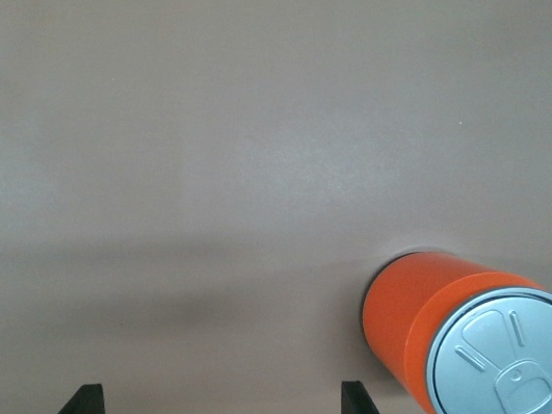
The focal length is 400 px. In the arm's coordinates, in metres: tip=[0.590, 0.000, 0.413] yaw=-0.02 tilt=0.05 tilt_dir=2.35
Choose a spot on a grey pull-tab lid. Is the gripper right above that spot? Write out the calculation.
Grey pull-tab lid: at (504, 355)
Spot straight below the gripper: (249, 258)
Error right in the picture: about 0.248 m
Error up in the picture: about -0.070 m
Picture right, in the arm's axes = (cos(yaw), sin(yaw)) = (cos(-0.02), sin(-0.02)) = (1.000, -0.020)
Picture up, in the arm's axes = (-sin(yaw), cos(yaw)) = (0.020, 1.000)
Move = error right * picture right + error up * picture up = 0.248 * (1.000, -0.020) + (-0.070) * (0.020, 1.000) = (0.247, -0.075) m
Goal = tip + move = (0.590, 0.000) + (0.247, -0.075) = (0.837, -0.075) m
Length of the move = sqrt(0.247^2 + (-0.075)^2) = 0.258 m
Lined up (within 0.02 m)? 0.258 >= 0.02, so no
